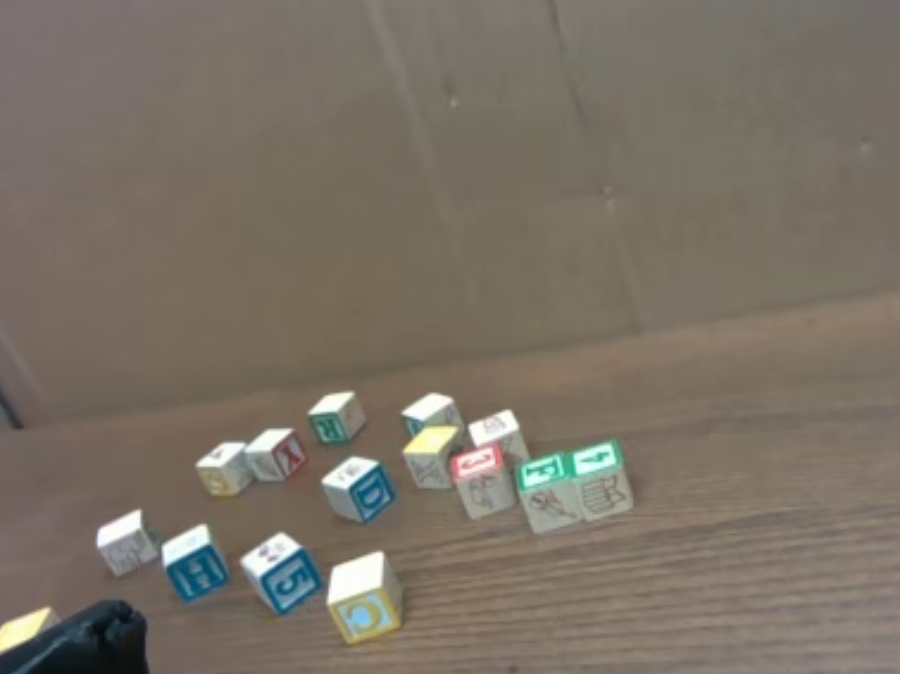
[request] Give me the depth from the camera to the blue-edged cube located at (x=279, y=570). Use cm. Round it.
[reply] about 44cm
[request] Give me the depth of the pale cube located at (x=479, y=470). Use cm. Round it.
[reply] about 46cm
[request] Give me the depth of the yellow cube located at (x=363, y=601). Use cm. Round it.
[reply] about 39cm
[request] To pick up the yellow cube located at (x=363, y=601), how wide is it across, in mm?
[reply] about 38mm
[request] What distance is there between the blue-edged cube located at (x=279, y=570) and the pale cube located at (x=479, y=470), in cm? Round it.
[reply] about 13cm
